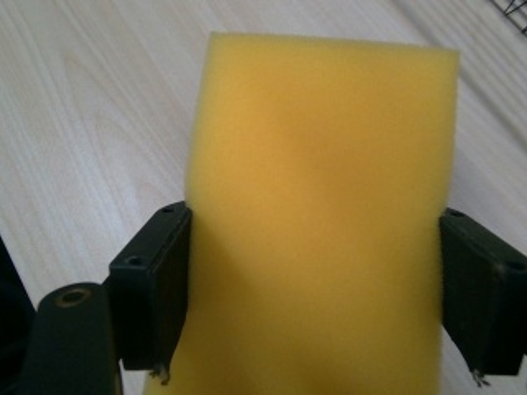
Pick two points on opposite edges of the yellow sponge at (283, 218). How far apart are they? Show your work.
Actual size ~ 5.6 cm
Opposite edges: (192, 213), (437, 228)
Size in the image = sqrt((437 - 192)**2 + (228 - 213)**2) = 245 px
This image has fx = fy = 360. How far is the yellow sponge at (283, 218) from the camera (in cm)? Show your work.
Depth = focal length * actual size / size in the image = 360 * 5.6 / 245 = 8.2 cm
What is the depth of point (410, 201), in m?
0.080
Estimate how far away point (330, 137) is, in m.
0.081
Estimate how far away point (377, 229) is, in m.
0.079
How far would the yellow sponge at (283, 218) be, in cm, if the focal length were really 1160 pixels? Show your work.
Depth = focal length * actual size / size in the image = 1160 * 5.6 / 245 = 26.5 cm
